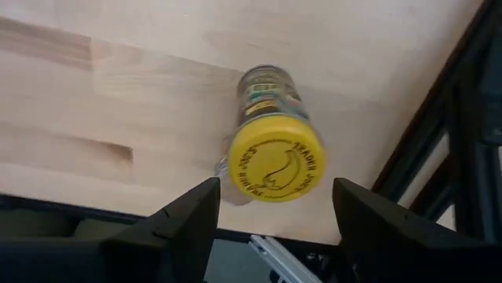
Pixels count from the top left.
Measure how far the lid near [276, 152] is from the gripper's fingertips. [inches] 0.7
